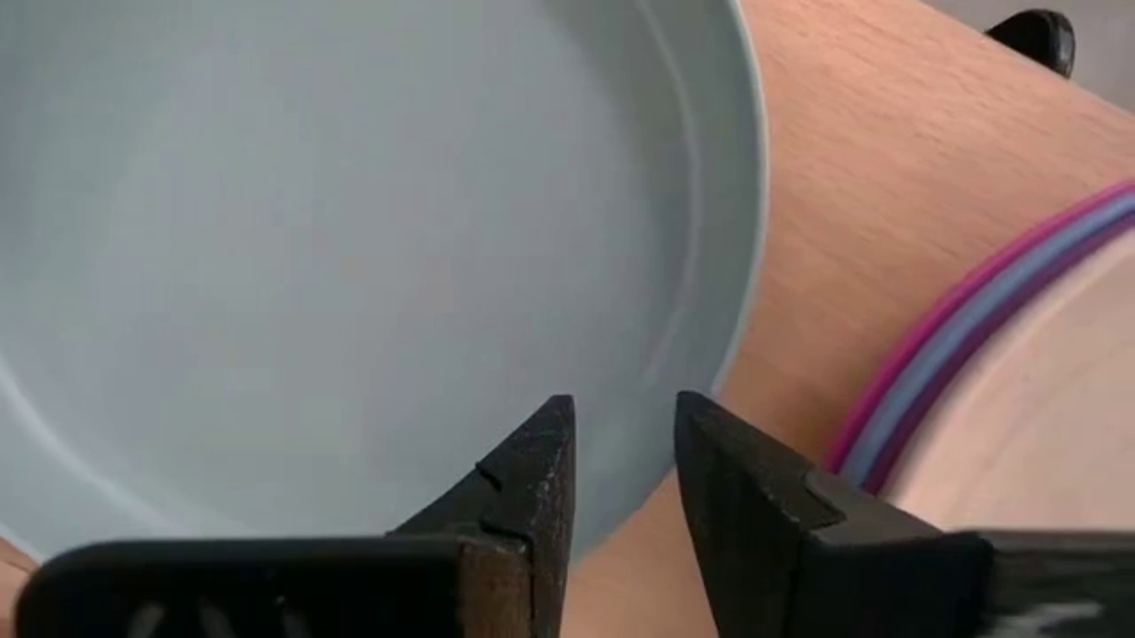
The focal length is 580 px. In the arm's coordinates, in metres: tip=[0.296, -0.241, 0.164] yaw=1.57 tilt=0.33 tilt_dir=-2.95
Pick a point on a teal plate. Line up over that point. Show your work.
Teal plate: pixel (337, 231)
Going straight down, the gripper lands at: (632, 402)
Gap right in the picture ≈ -0.068 m
Gap up in the picture ≈ 0.038 m
Picture right, in the arm's axes = (cos(yaw), sin(yaw)) = (cos(1.57), sin(1.57)) = (0.001, 1.000)
Picture up, in the arm's axes = (-sin(yaw), cos(yaw)) = (-1.000, 0.001)
Move = gap right · picture right + gap up · picture up = -0.068 · (0.001, 1.000) + 0.038 · (-1.000, 0.001) = (-0.038, -0.068) m
New position = tip + move = (0.296, -0.241) + (-0.038, -0.068) = (0.258, -0.309) m
Distance to move = √((-0.038)² + (-0.068)²) = 0.078 m
Already lined up (within 0.02 m)? 0.078 ≥ 0.02, so no
